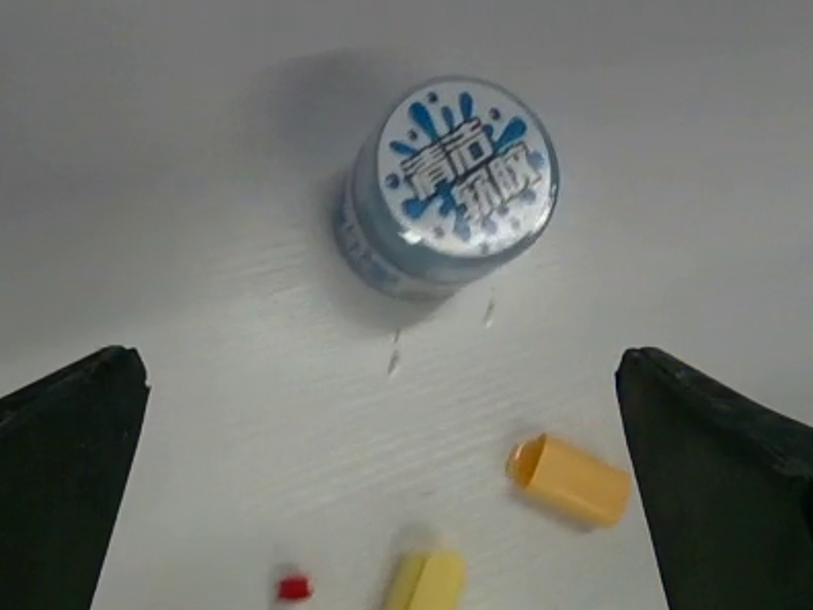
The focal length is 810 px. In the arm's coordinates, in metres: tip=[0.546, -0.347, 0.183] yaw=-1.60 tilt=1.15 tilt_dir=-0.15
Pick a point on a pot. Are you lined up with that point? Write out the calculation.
Pot: at (450, 187)
Where the gripper would land if it went straight down: (289, 419)
Offset right in the picture ≈ 0.040 m
Offset up in the picture ≈ 0.065 m
Picture right, in the arm's axes = (cos(yaw), sin(yaw)) = (cos(-1.60), sin(-1.60)) = (-0.029, -1.000)
Picture up, in the arm's axes = (-sin(yaw), cos(yaw)) = (1.000, -0.029)
Move = offset right · picture right + offset up · picture up = 0.040 · (-0.029, -1.000) + 0.065 · (1.000, -0.029) = (0.064, -0.042) m
Goal = tip + move = (0.546, -0.347) + (0.064, -0.042) = (0.610, -0.389) m
Distance to move = √(0.064² + (-0.042)²) = 0.077 m
Lined up (within 0.02 m)? 0.077 ≥ 0.02, so no
